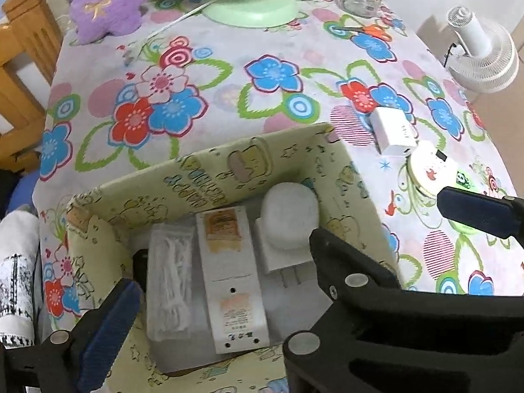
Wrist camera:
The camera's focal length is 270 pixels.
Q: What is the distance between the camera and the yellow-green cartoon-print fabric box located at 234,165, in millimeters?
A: 185
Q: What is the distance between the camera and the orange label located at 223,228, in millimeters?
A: 223
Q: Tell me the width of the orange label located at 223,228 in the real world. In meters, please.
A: 0.028
